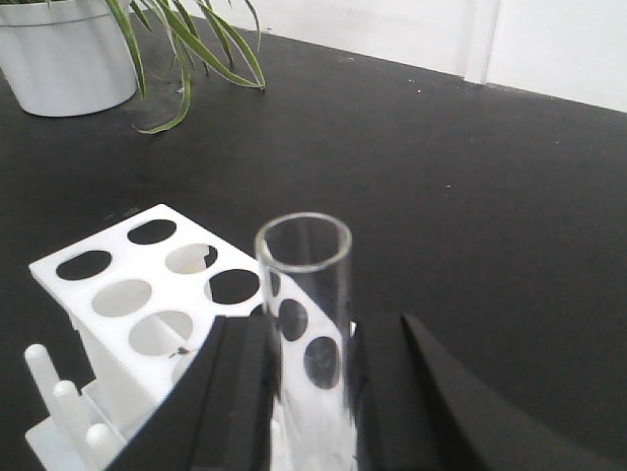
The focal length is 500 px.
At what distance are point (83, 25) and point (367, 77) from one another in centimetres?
36.0

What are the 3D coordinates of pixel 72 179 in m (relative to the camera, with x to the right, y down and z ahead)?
(-0.227, -0.053, 0.472)

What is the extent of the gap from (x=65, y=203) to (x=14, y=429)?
22.5cm

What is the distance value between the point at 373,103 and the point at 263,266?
0.558 meters

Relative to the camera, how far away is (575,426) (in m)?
0.265

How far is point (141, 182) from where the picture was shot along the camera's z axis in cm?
46.8

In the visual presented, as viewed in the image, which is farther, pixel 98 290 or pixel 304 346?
pixel 98 290

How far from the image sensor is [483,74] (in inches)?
26.01

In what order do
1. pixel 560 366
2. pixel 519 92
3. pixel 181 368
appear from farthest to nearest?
pixel 519 92
pixel 560 366
pixel 181 368

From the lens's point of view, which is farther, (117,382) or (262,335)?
(117,382)

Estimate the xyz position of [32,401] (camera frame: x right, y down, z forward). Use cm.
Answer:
(-15.3, 9.1, 27.9)

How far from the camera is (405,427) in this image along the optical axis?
86 mm

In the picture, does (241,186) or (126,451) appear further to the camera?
(241,186)

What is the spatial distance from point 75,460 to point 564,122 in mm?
565

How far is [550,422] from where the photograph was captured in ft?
0.877

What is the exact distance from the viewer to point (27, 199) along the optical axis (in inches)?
17.53

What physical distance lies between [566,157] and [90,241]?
0.453 meters

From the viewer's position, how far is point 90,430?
18.8cm

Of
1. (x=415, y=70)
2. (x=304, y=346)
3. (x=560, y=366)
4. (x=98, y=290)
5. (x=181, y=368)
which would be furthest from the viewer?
(x=415, y=70)

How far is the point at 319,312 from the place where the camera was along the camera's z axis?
9.4 centimetres

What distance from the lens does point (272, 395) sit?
0.102m

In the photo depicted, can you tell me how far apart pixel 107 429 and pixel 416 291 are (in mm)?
217

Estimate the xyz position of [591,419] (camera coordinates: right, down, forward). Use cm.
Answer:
(14.6, 9.6, 26.9)
